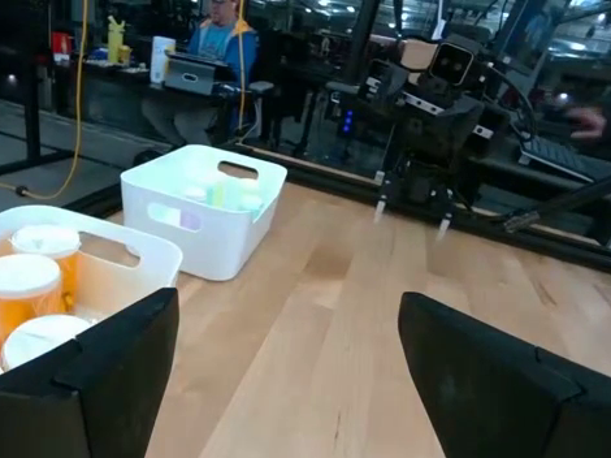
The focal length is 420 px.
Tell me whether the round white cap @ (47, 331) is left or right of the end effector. Left, no doubt.
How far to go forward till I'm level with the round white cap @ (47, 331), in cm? Something like 8.7 centimetres.
